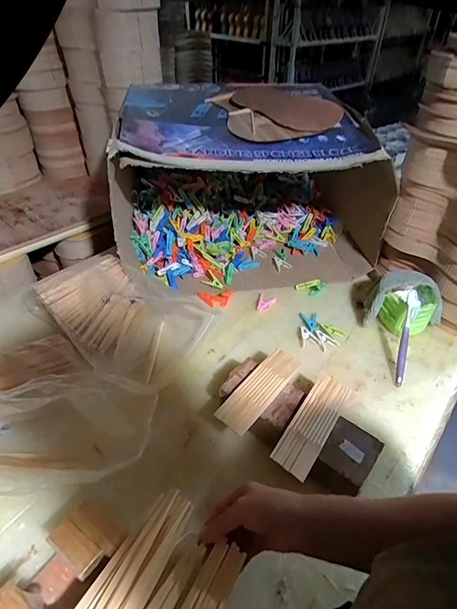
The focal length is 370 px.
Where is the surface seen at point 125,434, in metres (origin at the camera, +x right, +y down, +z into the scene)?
(-0.158, 0.199, 0.570)

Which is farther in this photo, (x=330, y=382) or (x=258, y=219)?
(x=258, y=219)

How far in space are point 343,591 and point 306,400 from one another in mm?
233

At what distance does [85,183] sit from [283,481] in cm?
114.9

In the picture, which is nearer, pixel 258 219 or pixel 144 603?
pixel 144 603

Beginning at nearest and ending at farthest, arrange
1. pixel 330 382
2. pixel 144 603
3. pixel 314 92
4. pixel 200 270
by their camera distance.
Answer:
pixel 144 603 → pixel 330 382 → pixel 200 270 → pixel 314 92

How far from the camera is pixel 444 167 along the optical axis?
688 millimetres

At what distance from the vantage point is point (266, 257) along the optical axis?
0.999 metres

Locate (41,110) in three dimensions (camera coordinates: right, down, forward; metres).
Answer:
(-0.599, -0.623, 1.194)

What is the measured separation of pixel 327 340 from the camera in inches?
29.93

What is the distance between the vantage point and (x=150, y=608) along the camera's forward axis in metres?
0.381

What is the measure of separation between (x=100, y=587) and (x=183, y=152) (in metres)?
0.673

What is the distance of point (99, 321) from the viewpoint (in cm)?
74.2

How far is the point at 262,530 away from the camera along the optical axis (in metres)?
0.403

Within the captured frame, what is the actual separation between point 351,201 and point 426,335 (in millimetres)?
328

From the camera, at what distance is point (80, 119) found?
3.913 feet

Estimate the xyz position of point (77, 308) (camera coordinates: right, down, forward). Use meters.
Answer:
(-0.299, 0.007, 0.736)

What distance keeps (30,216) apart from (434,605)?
120.4cm

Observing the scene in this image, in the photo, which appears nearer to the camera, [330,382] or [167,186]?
[330,382]

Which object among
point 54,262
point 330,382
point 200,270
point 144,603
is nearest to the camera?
point 144,603

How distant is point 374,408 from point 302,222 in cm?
62.9

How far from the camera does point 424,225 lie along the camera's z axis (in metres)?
0.759

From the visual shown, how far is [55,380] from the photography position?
0.479 meters
